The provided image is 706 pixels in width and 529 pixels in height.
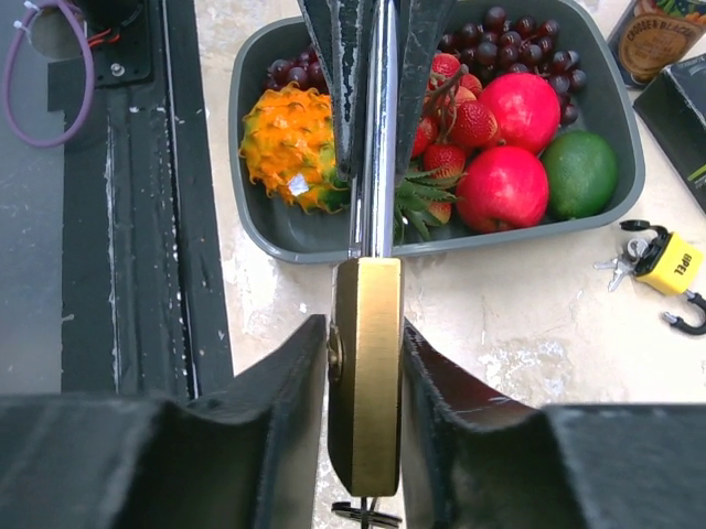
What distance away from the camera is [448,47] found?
1.429 feet

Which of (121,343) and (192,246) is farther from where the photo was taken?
(192,246)

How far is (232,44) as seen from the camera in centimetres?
49.3

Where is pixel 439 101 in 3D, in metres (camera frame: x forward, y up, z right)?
(0.350, 0.137, 0.063)

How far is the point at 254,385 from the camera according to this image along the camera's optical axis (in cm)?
8.5

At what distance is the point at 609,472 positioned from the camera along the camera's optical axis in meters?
0.031

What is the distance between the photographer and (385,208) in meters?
0.090

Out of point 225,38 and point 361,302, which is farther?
point 225,38

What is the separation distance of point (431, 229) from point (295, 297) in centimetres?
14.3

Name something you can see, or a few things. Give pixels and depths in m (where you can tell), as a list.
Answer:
- dark key ring (364, 511)
- yellow padlock (666, 261): 0.374 m

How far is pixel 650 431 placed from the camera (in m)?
0.033

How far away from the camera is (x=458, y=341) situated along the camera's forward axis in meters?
0.390

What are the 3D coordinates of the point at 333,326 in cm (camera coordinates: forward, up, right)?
(9.5, -1.2, -0.6)

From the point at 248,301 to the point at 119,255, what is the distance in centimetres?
13.7

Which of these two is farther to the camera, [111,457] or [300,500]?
[300,500]

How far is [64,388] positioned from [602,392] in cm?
47.4

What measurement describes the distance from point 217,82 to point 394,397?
0.490 meters

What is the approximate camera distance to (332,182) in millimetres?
352
